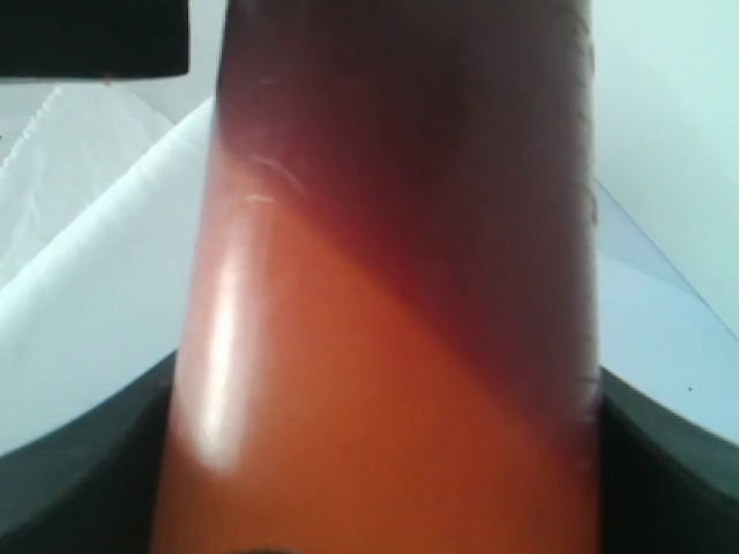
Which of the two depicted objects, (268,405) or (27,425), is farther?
(27,425)

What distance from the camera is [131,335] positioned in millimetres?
357

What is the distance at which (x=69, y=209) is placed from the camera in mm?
356

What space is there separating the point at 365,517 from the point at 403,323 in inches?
0.99

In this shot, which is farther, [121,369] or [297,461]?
[121,369]

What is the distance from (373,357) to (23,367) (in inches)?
13.30

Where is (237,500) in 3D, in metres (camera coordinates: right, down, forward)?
(-0.018, 0.034, 0.078)

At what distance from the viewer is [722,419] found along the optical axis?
44.9 centimetres

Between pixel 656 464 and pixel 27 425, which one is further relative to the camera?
pixel 27 425

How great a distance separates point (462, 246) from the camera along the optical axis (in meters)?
0.079

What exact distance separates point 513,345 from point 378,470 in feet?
0.083

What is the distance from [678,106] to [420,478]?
1.140ft

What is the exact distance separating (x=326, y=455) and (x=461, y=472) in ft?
0.059

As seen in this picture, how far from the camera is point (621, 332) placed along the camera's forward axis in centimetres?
43.4

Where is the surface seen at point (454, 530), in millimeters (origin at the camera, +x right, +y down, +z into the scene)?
(11, 36, 75)

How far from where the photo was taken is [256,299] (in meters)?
0.080

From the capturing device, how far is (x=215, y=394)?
8.2cm

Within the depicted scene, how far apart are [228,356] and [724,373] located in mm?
487

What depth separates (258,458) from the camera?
77mm

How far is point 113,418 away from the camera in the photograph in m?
0.087

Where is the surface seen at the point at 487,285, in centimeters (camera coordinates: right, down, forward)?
(1.7, 0.5, 8.0)
